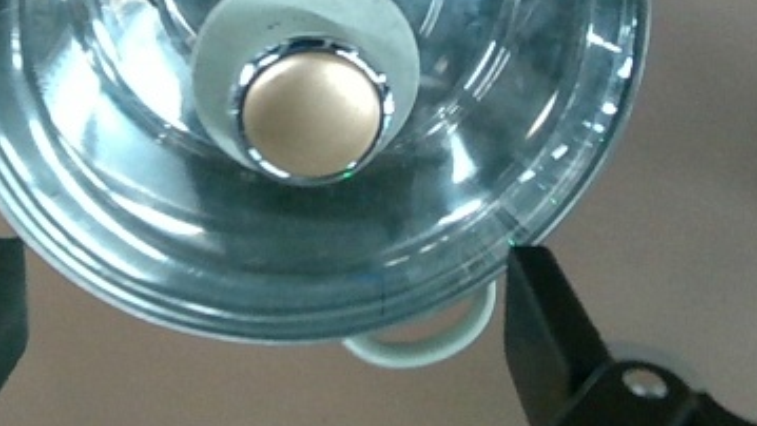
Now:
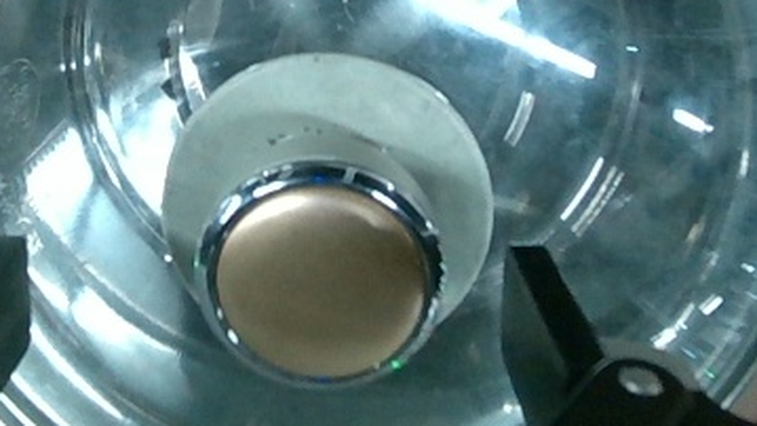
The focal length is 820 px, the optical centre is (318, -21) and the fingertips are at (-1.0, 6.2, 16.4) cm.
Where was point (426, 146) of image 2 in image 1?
[376, 28]
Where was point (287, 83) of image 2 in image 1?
out of view
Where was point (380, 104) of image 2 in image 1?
[345, 0]
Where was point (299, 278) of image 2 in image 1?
[298, 113]
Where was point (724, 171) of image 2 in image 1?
[574, 52]
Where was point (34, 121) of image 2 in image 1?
[54, 25]
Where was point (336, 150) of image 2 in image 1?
[317, 29]
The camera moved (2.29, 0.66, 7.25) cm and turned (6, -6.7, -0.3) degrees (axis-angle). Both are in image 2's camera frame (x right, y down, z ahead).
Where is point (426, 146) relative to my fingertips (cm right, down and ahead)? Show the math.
In image 1: (376, 28)
Lens distortion: small
With the camera's turn undone = (376, 28) rotated by (-6, 6.7, 0.3) degrees = (475, 117)
Parallax in x = 475 - 426 = 49 px
Pixels from centre = 475 - 318 = 157 px
Depth = (focal length * move right - pixels from centre * move ahead) / parallax = (820 * 2.29 - 157 * 7.25) / 49 = (1877.8 - 1138.25) / 49 = 739.55 / 49 = 15.1 cm
Right of the camera = (x - centre x) * depth / focal length = (426 - 318) * 15.1 / 820 = 2.0 cm
Down from the camera = (y - centre y) * depth / focal length = (146 - (-21)) * 15.1 / 820 = 3.1 cm
From the fingertips = (right, down, depth) - fingertips = (2.0, 3.1, 15.1) - (-1.0, 6.2, 16.4) = (3.0, -3.1, -1.3) cm
Between the fingers? no
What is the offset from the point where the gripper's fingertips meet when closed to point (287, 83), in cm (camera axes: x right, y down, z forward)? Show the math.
In image 1: out of view, so can't triangulate
Estimated depth ≈ 16.1 cm
Right of the camera = (x - centre x) * depth / focal length = (287 - 318) * 16.1 / 820 = -0.6 cm
Down from the camera = (y - centre y) * depth / focal length = (83 - (-21)) * 16.1 / 820 = 2.0 cm
From the fingertips = (right, down, depth) - fingertips = (-0.6, 2.0, 16.1) - (-1.0, 6.2, 16.4) = (0.4, -4.2, -0.3) cm
Between the fingers? no
